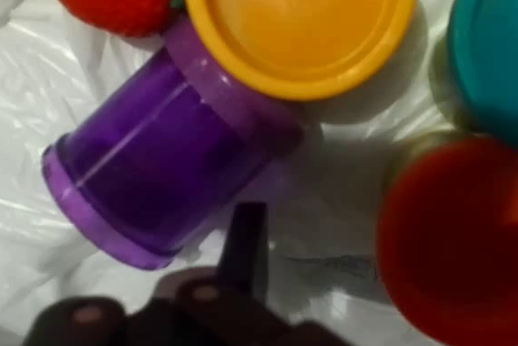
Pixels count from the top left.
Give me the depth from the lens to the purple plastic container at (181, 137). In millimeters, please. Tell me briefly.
Roughly 166 millimeters.
